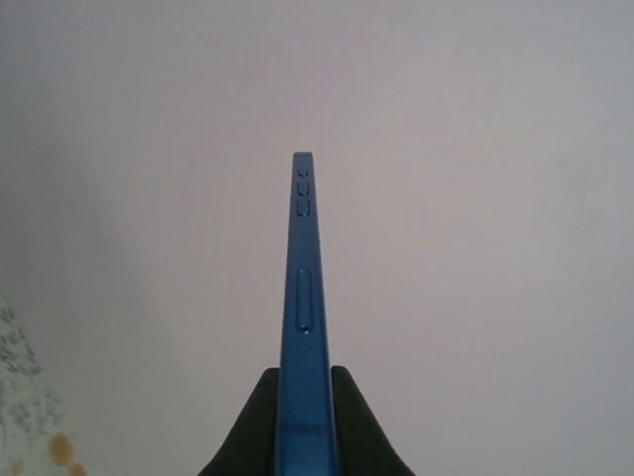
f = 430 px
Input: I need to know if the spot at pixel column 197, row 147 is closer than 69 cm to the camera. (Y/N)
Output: Y
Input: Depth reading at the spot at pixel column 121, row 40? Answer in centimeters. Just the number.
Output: 52.7
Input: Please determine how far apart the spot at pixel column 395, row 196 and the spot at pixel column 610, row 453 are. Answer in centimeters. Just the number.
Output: 42.3
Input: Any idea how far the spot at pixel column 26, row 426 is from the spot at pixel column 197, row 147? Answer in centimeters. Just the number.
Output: 38.9
